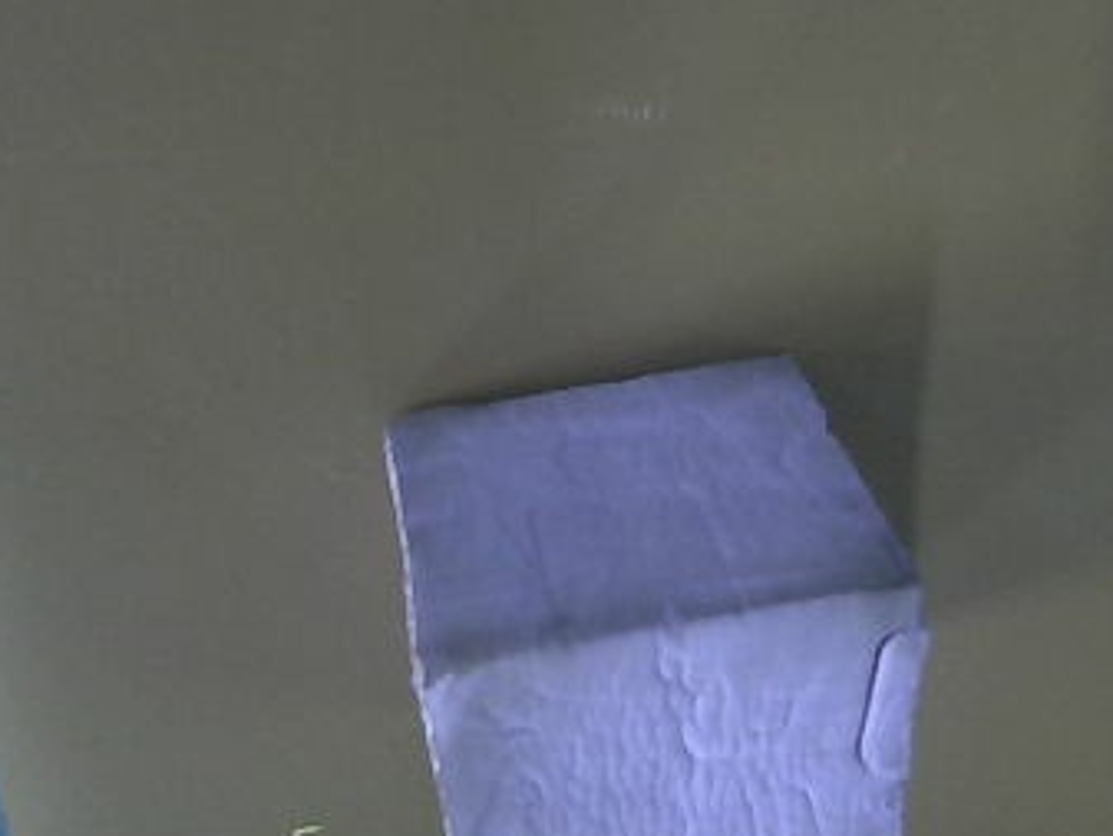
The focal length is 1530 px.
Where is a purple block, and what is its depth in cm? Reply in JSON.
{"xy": [665, 712], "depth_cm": 17.8}
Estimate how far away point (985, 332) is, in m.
0.228
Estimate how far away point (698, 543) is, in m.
0.185
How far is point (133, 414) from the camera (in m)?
0.218
